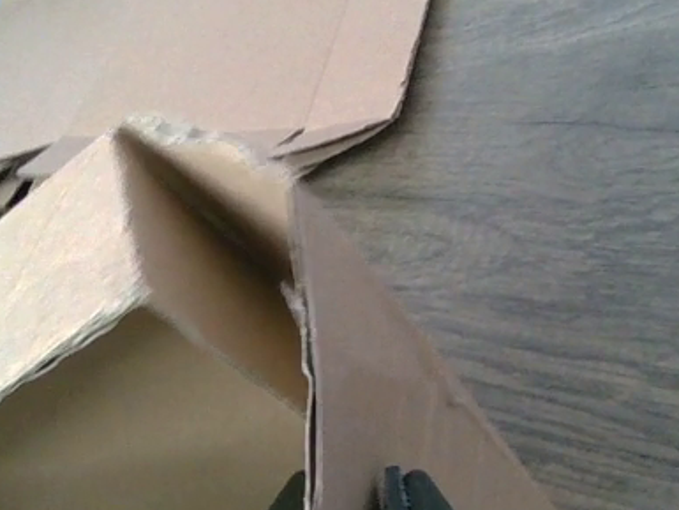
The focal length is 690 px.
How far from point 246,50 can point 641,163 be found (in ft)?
0.868

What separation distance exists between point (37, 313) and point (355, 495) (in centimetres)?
6.2

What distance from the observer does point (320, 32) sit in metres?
0.427

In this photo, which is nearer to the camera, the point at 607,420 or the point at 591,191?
the point at 607,420

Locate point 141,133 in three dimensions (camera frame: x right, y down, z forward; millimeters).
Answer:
(-38, -24, 134)

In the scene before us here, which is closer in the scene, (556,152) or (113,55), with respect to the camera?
(556,152)

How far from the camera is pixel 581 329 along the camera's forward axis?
258mm

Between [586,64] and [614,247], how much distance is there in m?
0.101

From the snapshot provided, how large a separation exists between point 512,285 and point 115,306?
0.210m

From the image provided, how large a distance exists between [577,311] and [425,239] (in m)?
0.083

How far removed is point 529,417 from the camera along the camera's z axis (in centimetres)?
25.2

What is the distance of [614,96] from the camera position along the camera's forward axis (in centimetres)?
30.2

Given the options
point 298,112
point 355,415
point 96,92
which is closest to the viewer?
point 355,415

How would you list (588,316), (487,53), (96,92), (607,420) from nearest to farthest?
(607,420), (588,316), (487,53), (96,92)

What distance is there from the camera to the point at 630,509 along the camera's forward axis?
218 millimetres

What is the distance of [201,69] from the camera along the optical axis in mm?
450

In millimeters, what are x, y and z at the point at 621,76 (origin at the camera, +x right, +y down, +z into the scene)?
(126, -79, 305)

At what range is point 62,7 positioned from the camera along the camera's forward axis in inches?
25.15

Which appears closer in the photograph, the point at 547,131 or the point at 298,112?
the point at 547,131

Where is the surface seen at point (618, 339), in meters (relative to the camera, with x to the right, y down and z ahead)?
(0.101, 0.031, 0.248)

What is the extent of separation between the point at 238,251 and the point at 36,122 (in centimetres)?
42.6

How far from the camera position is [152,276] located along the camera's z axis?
108 mm

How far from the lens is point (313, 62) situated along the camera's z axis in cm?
41.3
